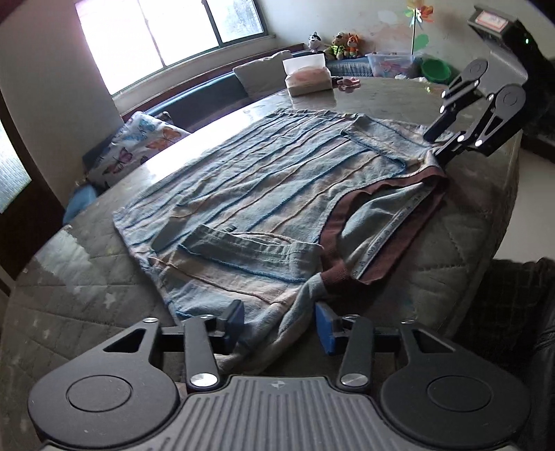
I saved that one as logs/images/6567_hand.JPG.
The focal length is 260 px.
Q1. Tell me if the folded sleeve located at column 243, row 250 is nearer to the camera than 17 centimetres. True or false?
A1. false

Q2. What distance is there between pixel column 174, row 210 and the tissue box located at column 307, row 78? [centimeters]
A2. 53.1

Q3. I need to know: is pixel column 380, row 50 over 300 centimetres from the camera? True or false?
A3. false

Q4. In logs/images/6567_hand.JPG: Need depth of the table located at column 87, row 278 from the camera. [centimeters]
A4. 29.1

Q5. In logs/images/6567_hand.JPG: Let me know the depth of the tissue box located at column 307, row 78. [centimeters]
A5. 59.0

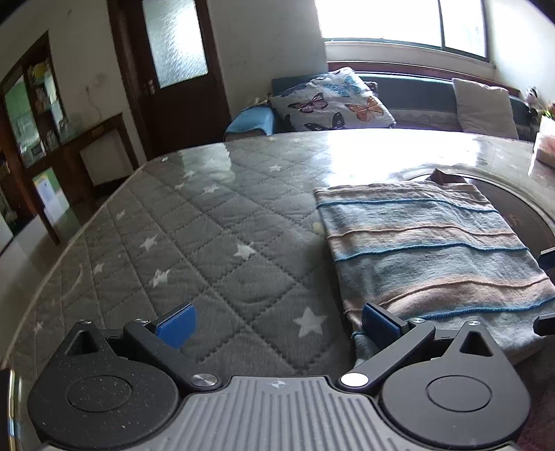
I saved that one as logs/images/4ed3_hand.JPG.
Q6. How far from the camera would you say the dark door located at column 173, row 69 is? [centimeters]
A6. 176.0

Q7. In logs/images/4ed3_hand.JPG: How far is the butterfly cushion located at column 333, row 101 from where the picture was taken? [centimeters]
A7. 127.9

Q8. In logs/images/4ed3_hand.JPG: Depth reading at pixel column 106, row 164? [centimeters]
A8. 200.3

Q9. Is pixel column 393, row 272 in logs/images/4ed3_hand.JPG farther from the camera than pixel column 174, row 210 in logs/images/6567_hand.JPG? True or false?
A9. false

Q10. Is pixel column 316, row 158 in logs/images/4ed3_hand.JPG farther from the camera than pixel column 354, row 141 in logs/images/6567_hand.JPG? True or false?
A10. true

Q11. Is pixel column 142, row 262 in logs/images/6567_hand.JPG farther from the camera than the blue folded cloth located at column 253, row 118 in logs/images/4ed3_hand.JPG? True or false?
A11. false

